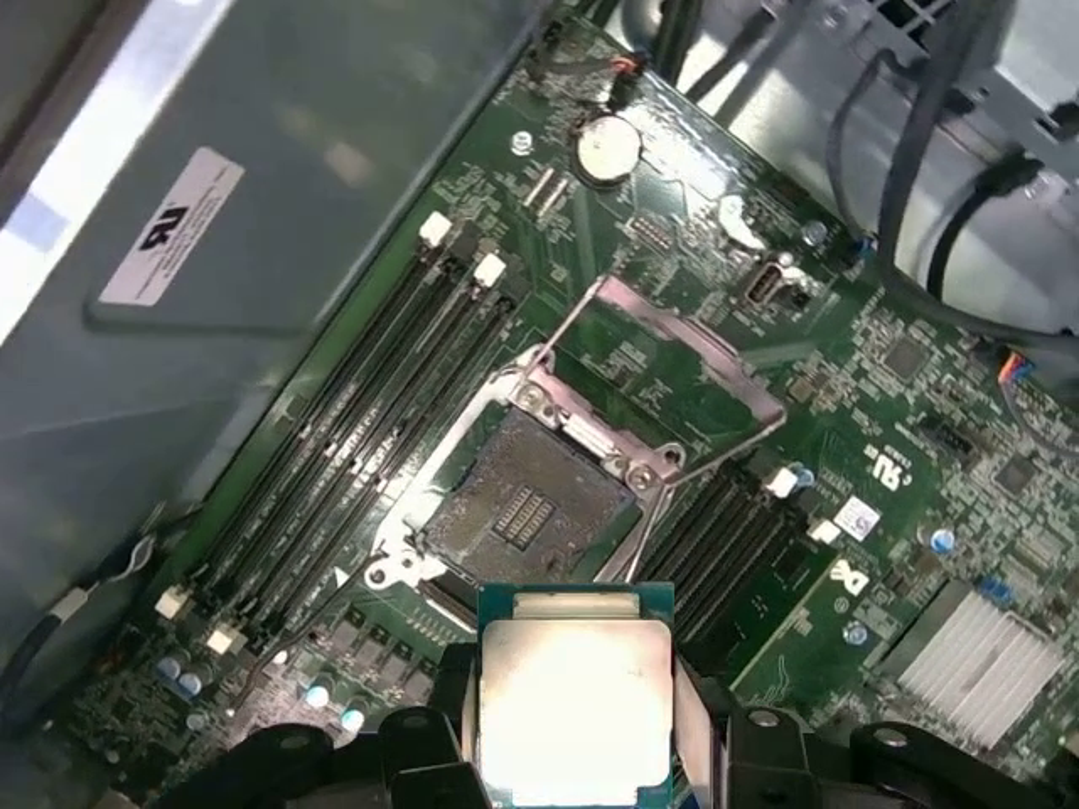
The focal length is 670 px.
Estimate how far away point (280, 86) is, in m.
0.111
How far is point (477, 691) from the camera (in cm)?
14.4
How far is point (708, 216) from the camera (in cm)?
22.2
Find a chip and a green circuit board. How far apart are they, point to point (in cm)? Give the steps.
Chip: pixel (533, 501), depth ≈ 22.8 cm
Green circuit board: pixel (705, 312), depth ≈ 22.6 cm
Gap across the image ≈ 8.6 cm
Depth gap = 22.8 - 22.6 = 0.2 cm
Total distance = √(gap across the image² + depth gap²) = √(8.6² + 0.2²) = 8.6 cm
